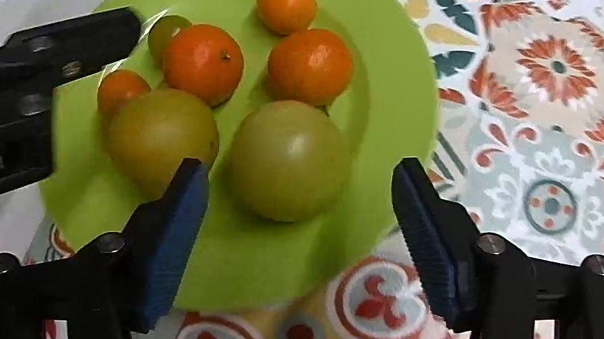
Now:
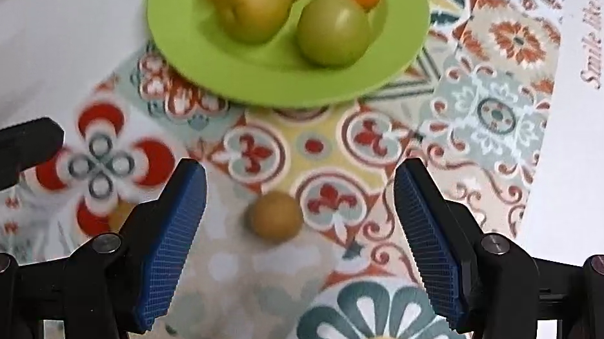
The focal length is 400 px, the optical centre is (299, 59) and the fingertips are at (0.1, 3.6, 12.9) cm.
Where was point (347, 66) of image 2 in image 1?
[322, 212]
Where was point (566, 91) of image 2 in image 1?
out of view
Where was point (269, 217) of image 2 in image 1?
out of view
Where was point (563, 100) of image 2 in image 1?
out of view
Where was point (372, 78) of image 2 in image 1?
[364, 218]
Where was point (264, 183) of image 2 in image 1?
out of view
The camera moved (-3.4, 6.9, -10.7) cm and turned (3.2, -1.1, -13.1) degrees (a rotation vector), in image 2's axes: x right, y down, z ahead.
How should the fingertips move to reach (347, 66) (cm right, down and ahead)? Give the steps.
Same point in image 1: (322, 212)
Lens distortion: small
Without the rotation = (322, 212) rotated by (-3.2, 1.1, 13.1) degrees = (292, 240)
Shift in y = 240 - 66 = 174 px
Pixels from centre = 240 - 59 = 181 px
Depth = (focal length · move down - pixels from centre · move ahead) / shift = (400 · 6.9 - 181 · (-10.7)) / 174 = (2760 - (-1936.7)) / 174 = 4696.7 / 174 = 27.0 cm
Right of the camera = (x - centre x) · depth / focal length = (347 - 299) · 27.0 / 400 = 3.2 cm
Down from the camera = (y - centre y) · depth / focal length = (66 - 59) · 27.0 / 400 = 0.5 cm
Offset = (right, down, depth) - fingertips = (3.2, 0.5, 27.0) - (0.1, 3.6, 12.9) = (3.1, -3.1, 14.1) cm
Between the fingers? no
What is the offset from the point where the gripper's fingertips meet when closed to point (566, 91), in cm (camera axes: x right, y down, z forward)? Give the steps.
Same point in image 1: out of view, so can't triangulate
Estimated depth ≈ 27.9 cm
Right of the camera ≈ 22.3 cm
Down from the camera ≈ 2.7 cm
Offset = (right, down, depth) - fingertips = (22.3, 2.7, 27.9) - (0.1, 3.6, 12.9) = (22.2, -0.9, 15.0) cm
Between the fingers? no
